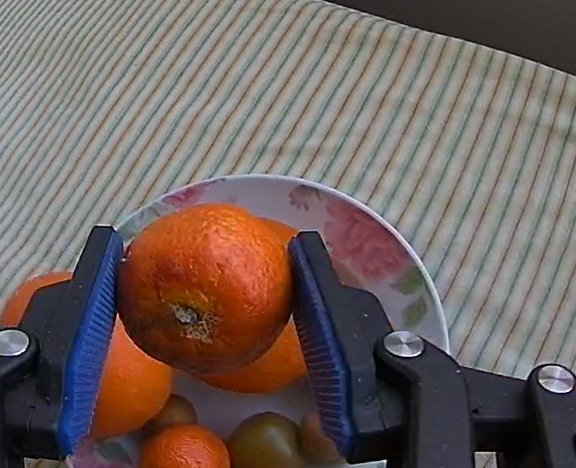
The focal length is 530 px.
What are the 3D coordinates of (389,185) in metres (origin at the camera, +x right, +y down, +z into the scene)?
(0.052, -0.023, 0.266)

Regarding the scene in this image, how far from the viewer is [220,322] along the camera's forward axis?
10.3 centimetres

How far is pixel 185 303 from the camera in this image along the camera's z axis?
0.102m

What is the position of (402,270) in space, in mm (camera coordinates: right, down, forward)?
(49, 17, 220)

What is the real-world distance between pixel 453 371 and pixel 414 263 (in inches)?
5.44

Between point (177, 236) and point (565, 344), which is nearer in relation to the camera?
point (177, 236)

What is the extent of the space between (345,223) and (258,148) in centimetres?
7.9

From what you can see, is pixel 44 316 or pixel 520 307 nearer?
pixel 44 316

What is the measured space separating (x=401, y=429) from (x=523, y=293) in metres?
0.185

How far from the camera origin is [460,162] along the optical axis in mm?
262

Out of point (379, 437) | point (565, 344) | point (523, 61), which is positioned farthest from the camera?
point (523, 61)

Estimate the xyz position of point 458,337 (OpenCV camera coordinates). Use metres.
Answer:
(0.079, 0.051, 0.233)

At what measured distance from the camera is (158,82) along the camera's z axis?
1.028 feet

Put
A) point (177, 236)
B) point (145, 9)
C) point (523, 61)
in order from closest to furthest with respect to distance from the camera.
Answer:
point (177, 236) → point (523, 61) → point (145, 9)

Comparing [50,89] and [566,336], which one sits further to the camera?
[50,89]

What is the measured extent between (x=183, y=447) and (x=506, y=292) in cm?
15.7

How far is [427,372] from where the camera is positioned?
0.265 feet

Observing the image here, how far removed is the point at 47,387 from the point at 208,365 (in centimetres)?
4.0

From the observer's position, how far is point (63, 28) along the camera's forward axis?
34.8cm

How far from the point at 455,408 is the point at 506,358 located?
17.4 centimetres

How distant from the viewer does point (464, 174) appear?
0.260 meters

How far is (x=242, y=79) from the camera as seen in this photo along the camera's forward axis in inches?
11.95

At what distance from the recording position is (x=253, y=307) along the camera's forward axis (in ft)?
0.346
